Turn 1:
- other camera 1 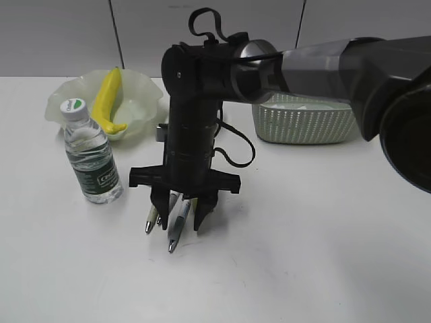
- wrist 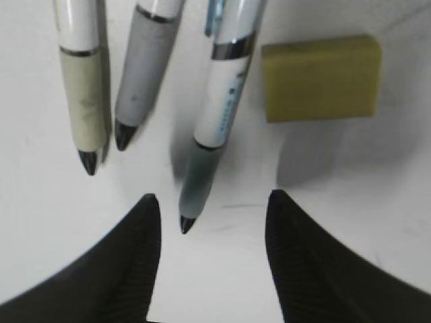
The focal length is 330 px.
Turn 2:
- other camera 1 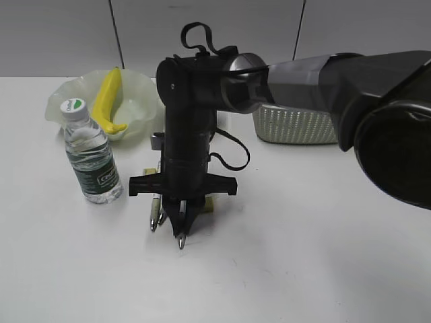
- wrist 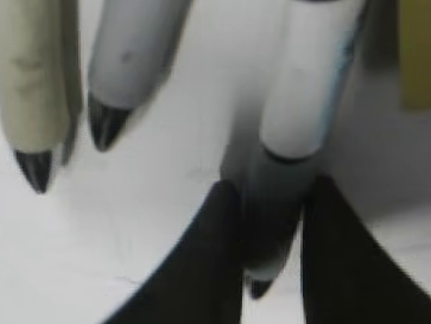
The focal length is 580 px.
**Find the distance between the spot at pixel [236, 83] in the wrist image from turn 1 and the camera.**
10.1 centimetres

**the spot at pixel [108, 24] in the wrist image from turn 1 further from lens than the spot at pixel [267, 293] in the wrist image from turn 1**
no

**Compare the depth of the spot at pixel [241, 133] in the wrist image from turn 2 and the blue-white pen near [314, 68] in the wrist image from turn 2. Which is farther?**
the spot at pixel [241, 133] in the wrist image from turn 2

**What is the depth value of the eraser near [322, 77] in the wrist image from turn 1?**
9.2 centimetres

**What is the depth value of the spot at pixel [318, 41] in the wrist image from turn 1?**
9.6 centimetres

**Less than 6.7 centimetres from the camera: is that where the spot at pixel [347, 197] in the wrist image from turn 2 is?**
no

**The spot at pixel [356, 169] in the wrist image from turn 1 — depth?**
12.5 centimetres

